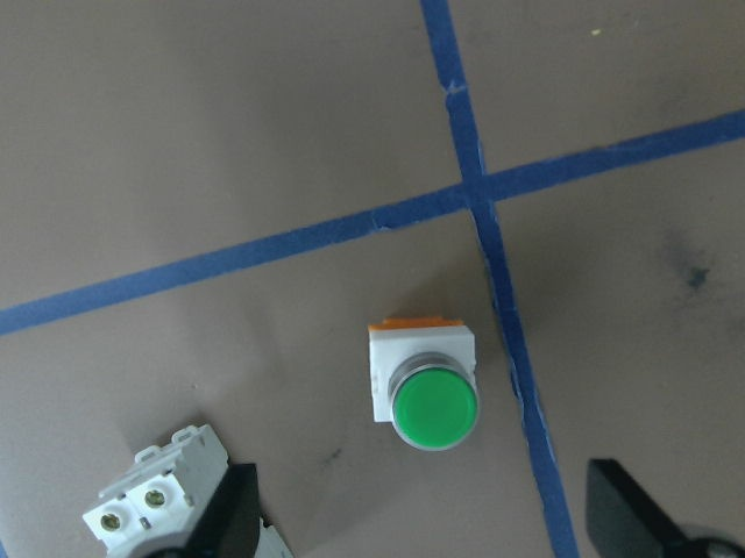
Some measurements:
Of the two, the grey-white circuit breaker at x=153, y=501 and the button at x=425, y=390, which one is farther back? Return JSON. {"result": "grey-white circuit breaker"}
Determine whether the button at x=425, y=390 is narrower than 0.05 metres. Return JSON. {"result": true}
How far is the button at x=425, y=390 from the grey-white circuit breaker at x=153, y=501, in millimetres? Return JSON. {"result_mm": 105}
